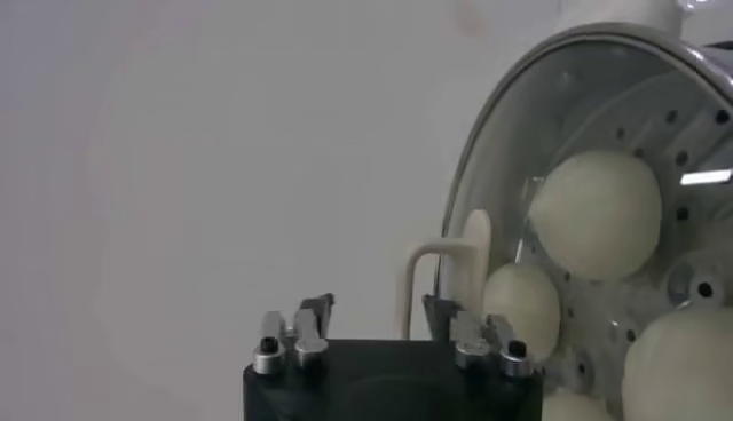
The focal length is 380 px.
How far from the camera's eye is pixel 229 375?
0.535 meters

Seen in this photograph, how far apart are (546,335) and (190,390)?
0.493 metres

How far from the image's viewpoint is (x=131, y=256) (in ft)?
1.758

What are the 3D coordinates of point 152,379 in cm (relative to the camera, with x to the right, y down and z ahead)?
(-30.7, 23.8, 53.1)

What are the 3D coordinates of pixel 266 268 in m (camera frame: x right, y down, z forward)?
(-0.147, 0.081, 0.541)

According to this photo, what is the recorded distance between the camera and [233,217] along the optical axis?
1.775ft

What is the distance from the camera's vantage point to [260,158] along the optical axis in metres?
0.543

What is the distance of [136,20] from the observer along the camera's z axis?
0.540 meters

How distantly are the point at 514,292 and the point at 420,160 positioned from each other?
0.307 m

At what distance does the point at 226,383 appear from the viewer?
21.06 inches

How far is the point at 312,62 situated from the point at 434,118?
19.3 cm

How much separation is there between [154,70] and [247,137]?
16.8cm

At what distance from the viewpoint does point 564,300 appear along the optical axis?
27.5cm

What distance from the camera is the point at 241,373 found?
1.761 ft

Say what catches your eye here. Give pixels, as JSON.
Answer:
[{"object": "glass lid", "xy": [498, 136]}]
